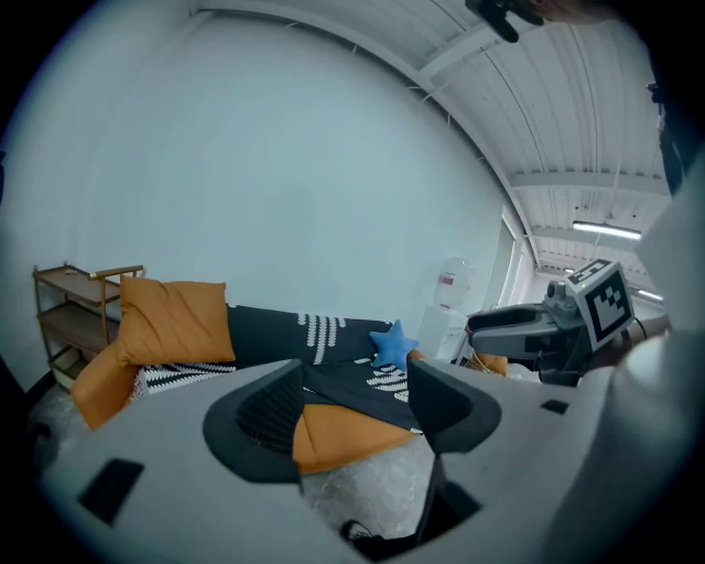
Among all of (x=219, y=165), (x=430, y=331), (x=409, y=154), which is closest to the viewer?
(x=219, y=165)

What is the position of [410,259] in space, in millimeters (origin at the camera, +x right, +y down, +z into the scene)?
(429, -165, 1216)

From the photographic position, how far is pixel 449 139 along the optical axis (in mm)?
1157

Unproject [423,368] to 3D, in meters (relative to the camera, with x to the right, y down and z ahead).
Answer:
(0.035, 0.044, 0.074)

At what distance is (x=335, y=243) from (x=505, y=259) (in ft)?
9.677

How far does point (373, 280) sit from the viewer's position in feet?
3.664

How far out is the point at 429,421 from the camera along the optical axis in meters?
0.063

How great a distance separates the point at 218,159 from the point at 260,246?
1.707 ft

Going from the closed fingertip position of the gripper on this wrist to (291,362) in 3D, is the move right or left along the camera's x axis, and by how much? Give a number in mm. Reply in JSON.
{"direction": "left", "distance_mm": 42}

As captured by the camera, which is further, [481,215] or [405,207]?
[481,215]

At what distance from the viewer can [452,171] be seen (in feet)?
4.054

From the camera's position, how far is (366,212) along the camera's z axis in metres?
0.994

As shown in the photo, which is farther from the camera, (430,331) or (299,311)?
(430,331)

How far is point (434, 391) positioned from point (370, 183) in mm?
1126

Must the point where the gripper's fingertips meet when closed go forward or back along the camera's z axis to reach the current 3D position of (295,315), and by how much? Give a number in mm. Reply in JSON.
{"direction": "forward", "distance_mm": 778}

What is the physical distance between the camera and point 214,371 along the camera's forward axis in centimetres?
55.8

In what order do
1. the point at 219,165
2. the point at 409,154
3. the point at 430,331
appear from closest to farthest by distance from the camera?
the point at 219,165
the point at 409,154
the point at 430,331

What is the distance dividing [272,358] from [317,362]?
0.871ft

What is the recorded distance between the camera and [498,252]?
202.0 centimetres

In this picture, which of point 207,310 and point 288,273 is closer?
point 207,310

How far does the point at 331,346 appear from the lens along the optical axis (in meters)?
0.964

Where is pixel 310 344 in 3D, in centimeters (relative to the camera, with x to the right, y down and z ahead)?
(-25.3, 36.7, 90.7)

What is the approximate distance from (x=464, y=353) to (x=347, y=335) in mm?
1270

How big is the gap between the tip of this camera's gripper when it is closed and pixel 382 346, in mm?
1021

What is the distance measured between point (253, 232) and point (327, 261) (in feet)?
1.417

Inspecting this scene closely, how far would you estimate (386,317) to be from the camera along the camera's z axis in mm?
1222

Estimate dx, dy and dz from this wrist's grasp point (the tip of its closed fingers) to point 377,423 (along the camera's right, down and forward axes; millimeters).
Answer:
(92, 554, 464)
